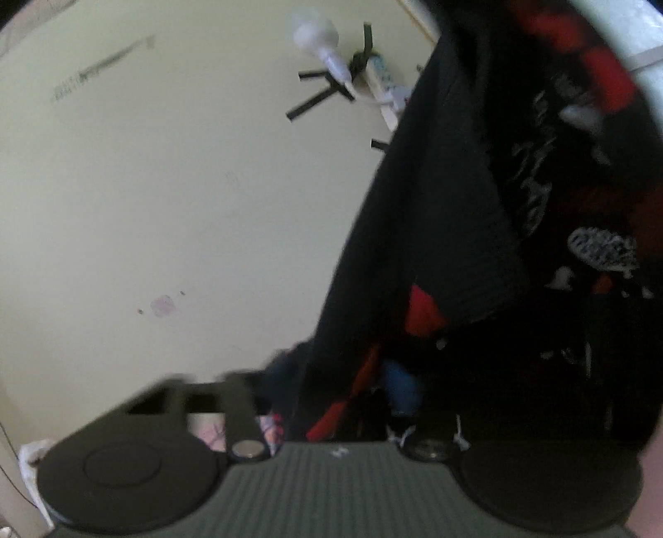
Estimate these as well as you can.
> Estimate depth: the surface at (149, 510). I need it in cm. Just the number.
3.6
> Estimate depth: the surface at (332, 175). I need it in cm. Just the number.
53.8
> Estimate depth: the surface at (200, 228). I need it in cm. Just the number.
46.5
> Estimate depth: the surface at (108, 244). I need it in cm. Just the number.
41.4
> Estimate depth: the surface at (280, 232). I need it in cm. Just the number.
50.7
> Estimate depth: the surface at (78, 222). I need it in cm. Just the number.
39.4
